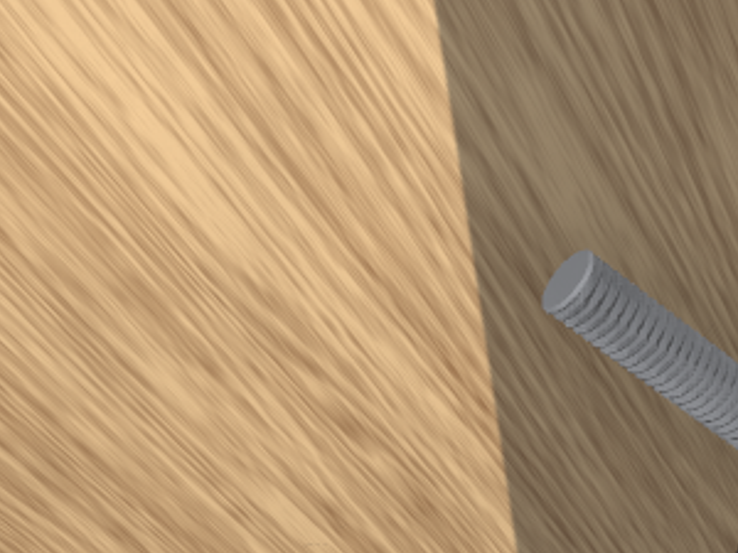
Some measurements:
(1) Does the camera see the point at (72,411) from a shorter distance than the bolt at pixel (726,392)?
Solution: no
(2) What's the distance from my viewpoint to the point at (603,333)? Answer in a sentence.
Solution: The point at (603,333) sits about 19.6 centimetres away.
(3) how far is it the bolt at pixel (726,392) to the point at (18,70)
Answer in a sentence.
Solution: My estimate is 20.2 centimetres.
